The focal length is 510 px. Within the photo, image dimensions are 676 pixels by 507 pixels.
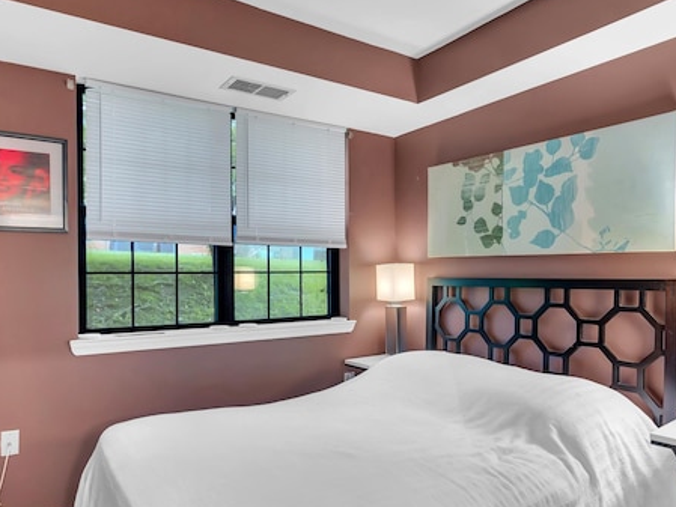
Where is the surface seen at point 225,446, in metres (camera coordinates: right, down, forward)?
(-0.45, 0.77, 1.98)

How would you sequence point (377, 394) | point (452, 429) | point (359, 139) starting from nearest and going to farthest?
point (452, 429)
point (377, 394)
point (359, 139)

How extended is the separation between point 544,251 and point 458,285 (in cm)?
60

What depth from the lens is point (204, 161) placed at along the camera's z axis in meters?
3.08

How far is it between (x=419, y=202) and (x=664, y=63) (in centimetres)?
165

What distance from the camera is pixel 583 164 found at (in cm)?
262

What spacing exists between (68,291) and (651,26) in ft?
9.95

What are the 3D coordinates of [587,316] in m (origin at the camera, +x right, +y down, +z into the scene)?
(1.29, 0.33, 2.62)

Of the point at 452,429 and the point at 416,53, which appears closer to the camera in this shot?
the point at 452,429

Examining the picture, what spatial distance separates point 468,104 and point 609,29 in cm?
98

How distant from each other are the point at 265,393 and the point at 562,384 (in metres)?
1.79

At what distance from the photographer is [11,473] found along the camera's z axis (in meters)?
2.46

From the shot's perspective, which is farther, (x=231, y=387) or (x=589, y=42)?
(x=231, y=387)

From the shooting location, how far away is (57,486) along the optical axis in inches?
101

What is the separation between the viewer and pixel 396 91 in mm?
3095

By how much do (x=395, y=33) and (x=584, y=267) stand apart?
164 cm

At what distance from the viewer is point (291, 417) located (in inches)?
94.3

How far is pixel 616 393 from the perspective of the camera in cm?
225

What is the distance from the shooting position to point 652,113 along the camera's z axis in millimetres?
2421

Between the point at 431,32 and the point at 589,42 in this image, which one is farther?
the point at 431,32

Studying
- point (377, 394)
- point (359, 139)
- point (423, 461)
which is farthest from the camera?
point (359, 139)

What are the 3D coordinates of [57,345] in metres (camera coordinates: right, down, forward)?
(-1.45, 0.48, 2.60)

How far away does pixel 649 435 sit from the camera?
81.5 inches
